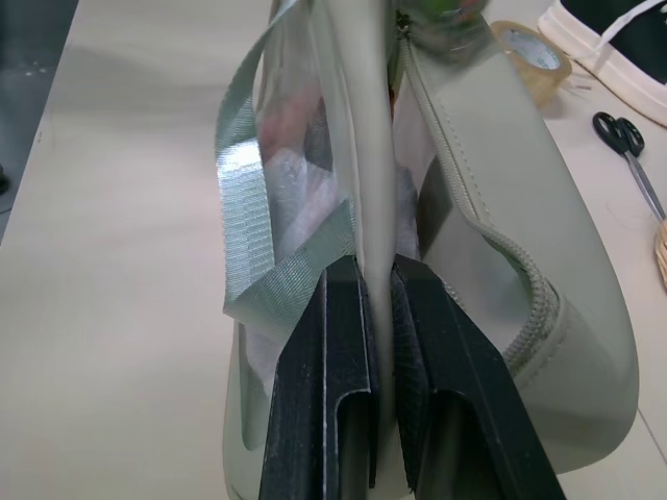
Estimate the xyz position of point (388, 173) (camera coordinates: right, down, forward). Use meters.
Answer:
(0.013, -0.016, 0.088)

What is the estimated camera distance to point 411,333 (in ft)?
0.221

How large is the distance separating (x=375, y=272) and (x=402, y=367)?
19mm

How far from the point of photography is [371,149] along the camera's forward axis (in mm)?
89

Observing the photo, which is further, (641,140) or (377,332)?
(641,140)

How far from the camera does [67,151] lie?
0.271m

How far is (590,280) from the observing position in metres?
0.091

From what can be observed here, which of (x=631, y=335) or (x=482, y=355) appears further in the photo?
(x=631, y=335)

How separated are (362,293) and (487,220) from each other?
0.044 m

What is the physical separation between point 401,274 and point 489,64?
0.083 metres

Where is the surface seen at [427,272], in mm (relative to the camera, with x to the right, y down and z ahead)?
(19, 4, 77)

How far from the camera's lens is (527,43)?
45.6 centimetres

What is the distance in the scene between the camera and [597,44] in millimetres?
520

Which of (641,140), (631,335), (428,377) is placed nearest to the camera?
(428,377)

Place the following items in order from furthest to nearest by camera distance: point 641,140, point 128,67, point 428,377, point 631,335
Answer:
point 641,140 > point 128,67 > point 631,335 > point 428,377

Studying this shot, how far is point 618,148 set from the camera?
0.450 metres

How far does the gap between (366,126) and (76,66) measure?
330 millimetres

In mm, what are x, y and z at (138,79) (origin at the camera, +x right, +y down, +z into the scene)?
(-153, -137, 328)

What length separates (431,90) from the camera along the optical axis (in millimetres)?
120

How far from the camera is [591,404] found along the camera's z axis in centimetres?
8.4

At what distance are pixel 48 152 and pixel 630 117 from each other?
0.625m

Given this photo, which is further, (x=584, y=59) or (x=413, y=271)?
(x=584, y=59)

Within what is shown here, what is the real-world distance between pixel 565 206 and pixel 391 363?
2.56 inches
